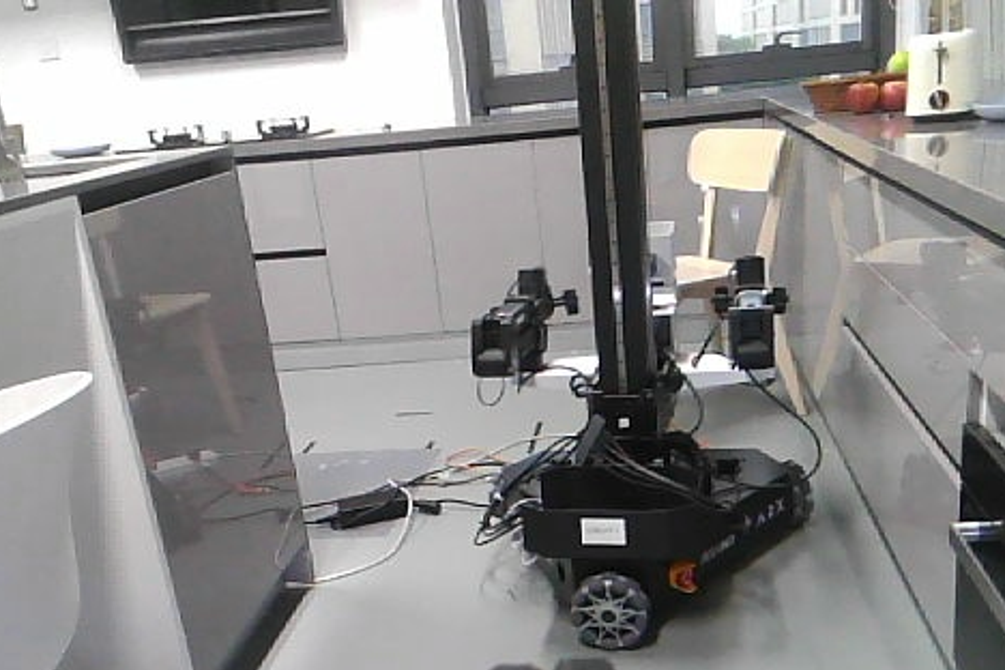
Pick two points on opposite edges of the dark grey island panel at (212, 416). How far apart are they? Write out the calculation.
True size ≈ 87.9 cm
Endpoints: (158, 194), (268, 640)
Size in the image = sqrt((268 - 158)^2 + (640 - 194)^2) = 459 px
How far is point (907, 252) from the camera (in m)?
1.655
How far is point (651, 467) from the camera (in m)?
2.104
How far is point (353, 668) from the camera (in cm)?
201.7
